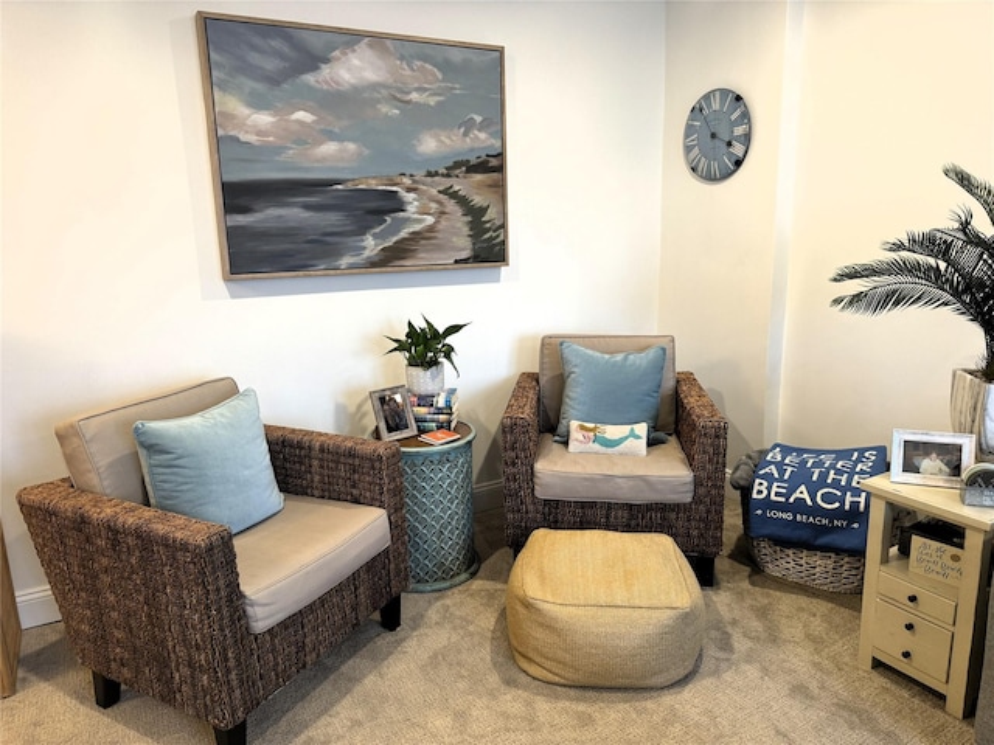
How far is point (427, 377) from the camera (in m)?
2.615
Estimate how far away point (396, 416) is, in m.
2.564
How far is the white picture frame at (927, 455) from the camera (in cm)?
190.0
